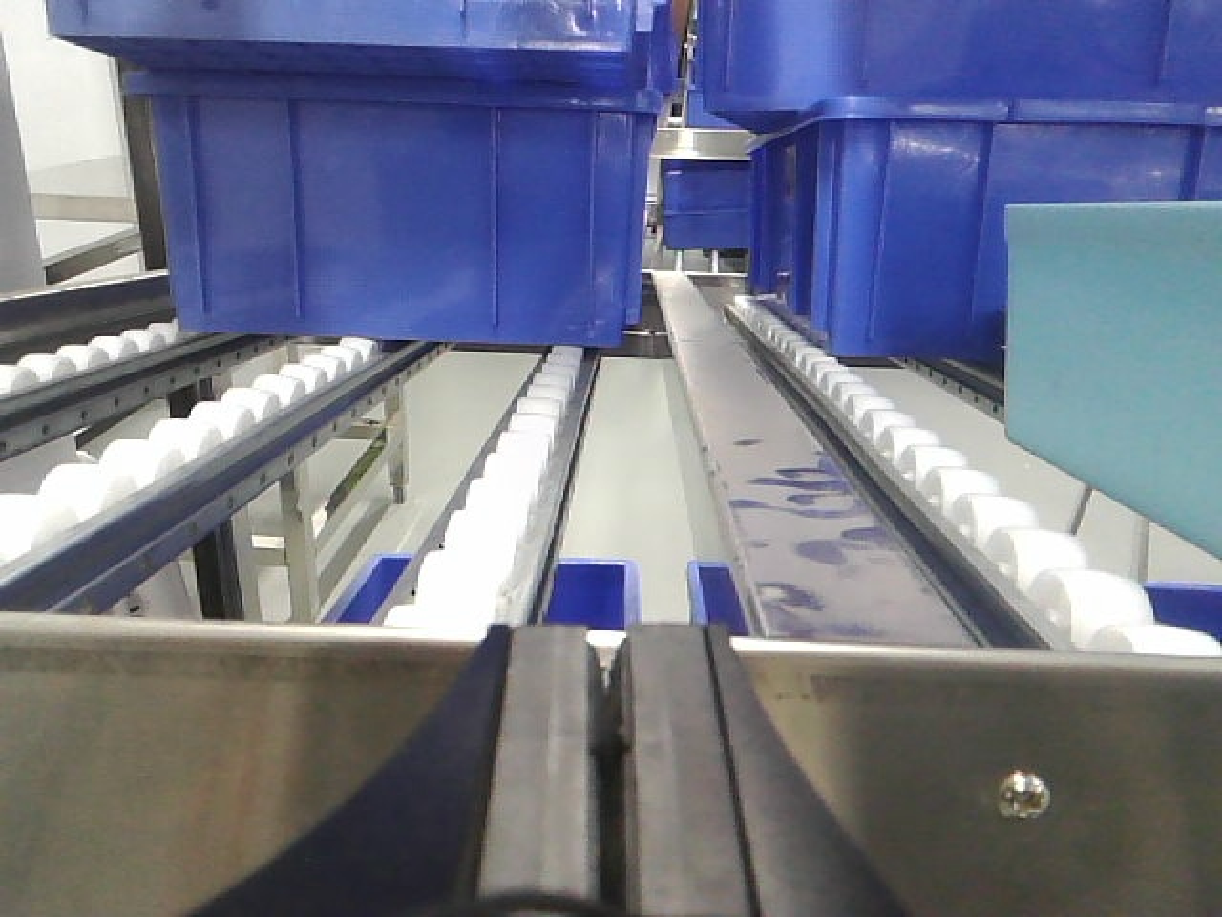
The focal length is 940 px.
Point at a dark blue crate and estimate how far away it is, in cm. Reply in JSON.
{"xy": [905, 191], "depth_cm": 60.9}
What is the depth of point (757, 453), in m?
0.36
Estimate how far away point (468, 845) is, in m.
0.07
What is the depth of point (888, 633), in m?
0.21
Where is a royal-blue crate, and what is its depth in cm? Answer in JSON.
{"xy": [340, 205], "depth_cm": 65.2}
